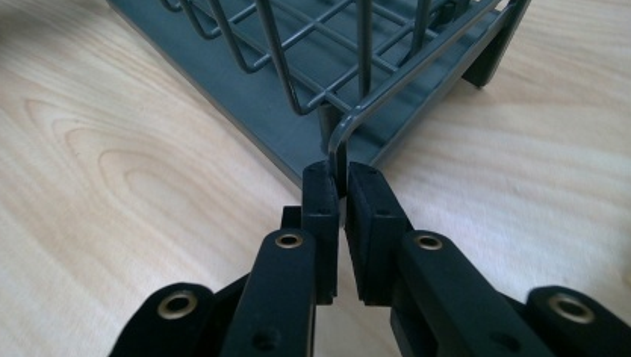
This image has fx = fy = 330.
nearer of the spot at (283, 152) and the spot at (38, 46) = The spot at (283, 152)
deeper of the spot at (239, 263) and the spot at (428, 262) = The spot at (239, 263)
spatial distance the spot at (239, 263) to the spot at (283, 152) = 0.047 m
